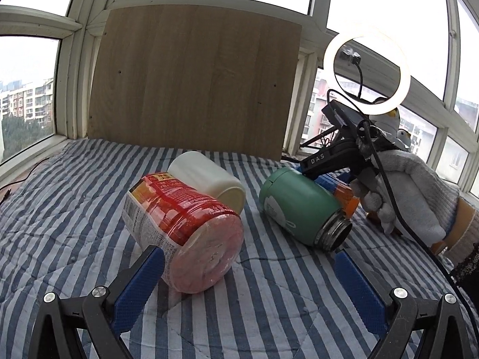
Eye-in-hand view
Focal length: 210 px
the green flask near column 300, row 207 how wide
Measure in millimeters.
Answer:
around 72 mm
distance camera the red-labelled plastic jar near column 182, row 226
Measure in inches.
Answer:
around 5.3 in
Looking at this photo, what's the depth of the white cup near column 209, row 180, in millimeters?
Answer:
around 229 mm
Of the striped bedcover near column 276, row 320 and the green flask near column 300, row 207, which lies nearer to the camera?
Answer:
the striped bedcover
